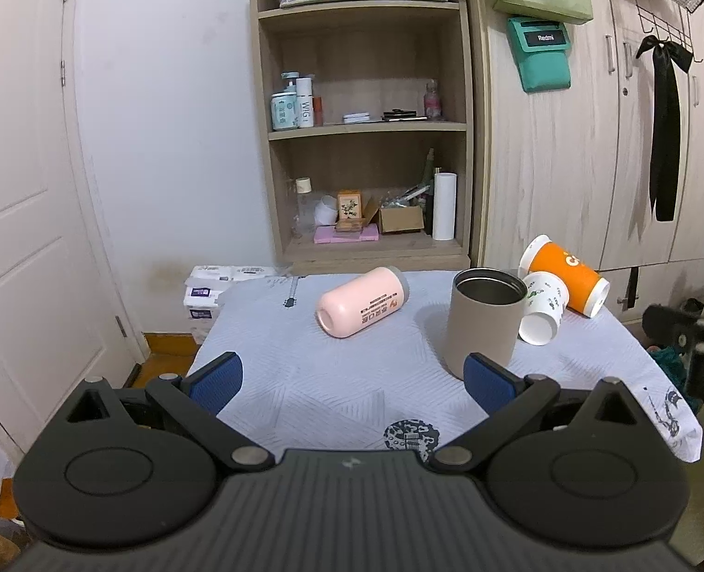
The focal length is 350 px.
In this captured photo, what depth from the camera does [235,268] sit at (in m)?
1.084

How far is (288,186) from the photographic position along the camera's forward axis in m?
0.906

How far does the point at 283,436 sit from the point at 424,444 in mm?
128

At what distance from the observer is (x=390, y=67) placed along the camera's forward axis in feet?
2.855

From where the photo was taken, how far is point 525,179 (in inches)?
27.50

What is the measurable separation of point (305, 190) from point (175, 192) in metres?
0.567

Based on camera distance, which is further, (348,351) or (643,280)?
(643,280)

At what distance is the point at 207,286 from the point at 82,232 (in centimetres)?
63.0

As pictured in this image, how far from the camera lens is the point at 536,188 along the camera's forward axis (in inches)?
27.80

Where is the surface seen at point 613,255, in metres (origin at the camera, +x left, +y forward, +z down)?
(-0.749, 0.782, -0.079)

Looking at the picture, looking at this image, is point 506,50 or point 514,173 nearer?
point 506,50

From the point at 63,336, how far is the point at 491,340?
131.2cm

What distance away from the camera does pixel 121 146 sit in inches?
40.12

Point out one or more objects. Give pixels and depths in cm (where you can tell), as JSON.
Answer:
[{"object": "cloth-covered table", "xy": [326, 386], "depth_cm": 35.5}, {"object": "orange paper cup", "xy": [564, 275], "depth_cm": 42.8}, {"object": "pink cup", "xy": [363, 301], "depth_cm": 41.2}, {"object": "white door", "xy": [25, 220]}, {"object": "taupe metal cup", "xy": [482, 327], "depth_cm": 30.4}, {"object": "white leaf-print paper cup", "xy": [542, 307], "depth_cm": 36.7}]

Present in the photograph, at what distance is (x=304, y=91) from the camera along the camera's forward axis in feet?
2.353

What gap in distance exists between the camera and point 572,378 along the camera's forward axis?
0.327 meters

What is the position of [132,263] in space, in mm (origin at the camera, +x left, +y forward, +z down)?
(924, 1246, -87)

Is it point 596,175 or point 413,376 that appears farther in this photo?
point 596,175
